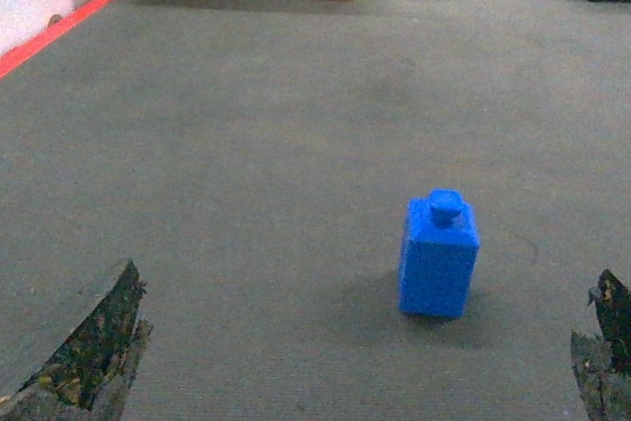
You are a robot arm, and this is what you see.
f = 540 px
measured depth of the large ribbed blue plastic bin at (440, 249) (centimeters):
35.2
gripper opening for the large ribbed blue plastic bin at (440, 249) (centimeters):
4.9
